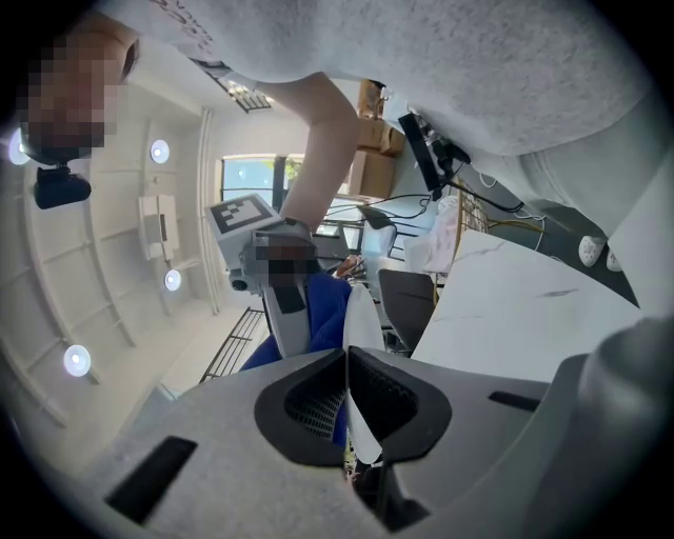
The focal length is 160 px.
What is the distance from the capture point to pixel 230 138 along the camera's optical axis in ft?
10.052

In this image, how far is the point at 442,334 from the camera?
0.396 metres

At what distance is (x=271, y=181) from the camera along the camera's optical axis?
3.930m

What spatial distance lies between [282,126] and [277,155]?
2.517ft

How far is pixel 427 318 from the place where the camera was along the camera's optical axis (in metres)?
0.667

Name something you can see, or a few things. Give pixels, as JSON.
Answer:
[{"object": "clear plate", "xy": [360, 337]}, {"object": "cloth", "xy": [318, 316]}]

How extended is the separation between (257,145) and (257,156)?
1.055 ft

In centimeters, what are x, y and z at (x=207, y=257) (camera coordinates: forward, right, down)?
(392.5, -399.0, -36.9)

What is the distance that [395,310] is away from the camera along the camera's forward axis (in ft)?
2.152

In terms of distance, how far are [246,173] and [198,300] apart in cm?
466.4

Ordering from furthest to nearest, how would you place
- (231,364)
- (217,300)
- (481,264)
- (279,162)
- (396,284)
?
(217,300) > (279,162) > (231,364) > (396,284) > (481,264)

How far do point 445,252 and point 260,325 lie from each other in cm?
452.4

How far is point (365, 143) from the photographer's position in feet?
8.104

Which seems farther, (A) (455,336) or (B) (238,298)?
(B) (238,298)

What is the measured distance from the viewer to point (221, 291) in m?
4.748

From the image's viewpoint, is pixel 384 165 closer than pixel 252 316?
Yes

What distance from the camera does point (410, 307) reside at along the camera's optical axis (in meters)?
0.679

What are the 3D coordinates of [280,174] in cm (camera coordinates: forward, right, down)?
(387.2, -170.6, -264.4)
